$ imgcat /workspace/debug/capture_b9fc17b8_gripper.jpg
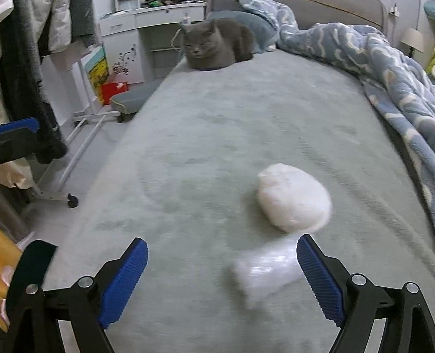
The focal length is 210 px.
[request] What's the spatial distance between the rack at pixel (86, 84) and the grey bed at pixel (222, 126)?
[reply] 122.4 cm
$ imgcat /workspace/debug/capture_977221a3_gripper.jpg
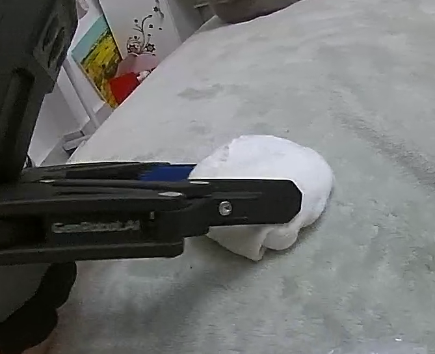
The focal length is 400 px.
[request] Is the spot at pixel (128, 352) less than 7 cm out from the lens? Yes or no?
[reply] No
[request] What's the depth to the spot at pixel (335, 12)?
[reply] 48.9 cm
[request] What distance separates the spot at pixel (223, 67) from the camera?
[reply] 41.4 cm
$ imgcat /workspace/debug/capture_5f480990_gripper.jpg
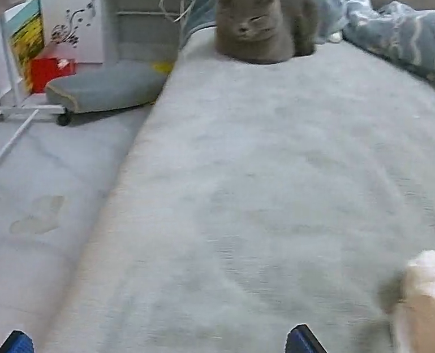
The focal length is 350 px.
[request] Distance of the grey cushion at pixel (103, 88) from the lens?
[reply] 120.8 cm
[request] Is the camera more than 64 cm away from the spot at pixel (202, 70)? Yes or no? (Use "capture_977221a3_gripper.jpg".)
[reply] No
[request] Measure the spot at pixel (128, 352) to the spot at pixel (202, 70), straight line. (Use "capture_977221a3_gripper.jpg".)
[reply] 33.0 cm
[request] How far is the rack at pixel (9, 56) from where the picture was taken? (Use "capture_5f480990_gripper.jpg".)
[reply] 107.6 cm
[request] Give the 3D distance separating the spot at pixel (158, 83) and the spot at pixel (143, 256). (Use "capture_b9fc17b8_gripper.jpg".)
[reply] 148.6 cm
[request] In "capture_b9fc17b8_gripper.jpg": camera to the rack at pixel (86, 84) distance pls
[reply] 104.5 cm
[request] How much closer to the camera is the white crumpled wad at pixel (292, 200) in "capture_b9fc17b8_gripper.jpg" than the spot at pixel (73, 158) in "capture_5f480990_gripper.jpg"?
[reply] 85.1 cm
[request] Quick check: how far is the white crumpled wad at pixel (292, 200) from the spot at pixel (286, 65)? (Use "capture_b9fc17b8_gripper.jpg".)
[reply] 58.9 cm
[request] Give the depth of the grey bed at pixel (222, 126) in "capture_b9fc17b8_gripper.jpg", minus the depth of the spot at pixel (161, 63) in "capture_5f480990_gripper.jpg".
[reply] -127.6 cm
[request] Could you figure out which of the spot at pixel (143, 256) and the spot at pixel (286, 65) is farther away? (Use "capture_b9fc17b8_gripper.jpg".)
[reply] The spot at pixel (286, 65)
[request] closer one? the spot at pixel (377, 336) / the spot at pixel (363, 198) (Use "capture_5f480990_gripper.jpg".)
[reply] The spot at pixel (377, 336)
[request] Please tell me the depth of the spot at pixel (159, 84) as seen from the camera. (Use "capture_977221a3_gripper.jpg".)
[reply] 44.9 cm
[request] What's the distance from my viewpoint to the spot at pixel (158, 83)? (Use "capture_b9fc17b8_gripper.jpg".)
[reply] 135.8 cm
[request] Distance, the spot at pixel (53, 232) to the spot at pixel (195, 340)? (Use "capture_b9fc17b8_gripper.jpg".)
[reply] 82.9 cm
